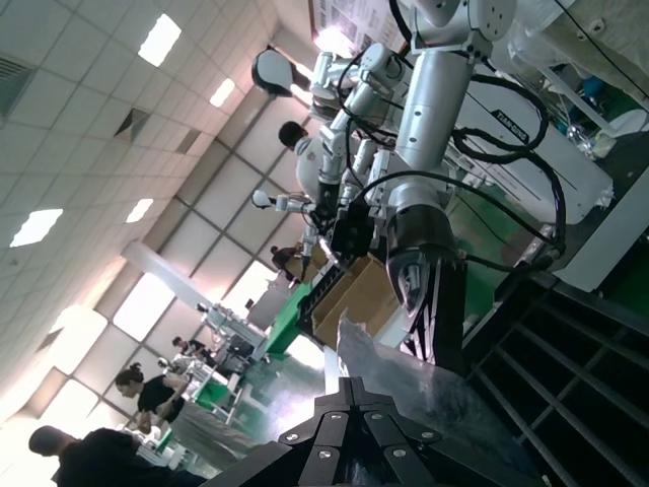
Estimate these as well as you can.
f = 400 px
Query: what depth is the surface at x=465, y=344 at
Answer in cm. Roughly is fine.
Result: 53 centimetres
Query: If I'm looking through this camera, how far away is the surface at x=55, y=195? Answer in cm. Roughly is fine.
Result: 443 centimetres
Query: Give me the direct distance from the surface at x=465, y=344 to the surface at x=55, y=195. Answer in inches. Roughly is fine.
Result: 200 inches
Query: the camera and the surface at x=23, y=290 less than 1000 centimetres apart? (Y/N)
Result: Y
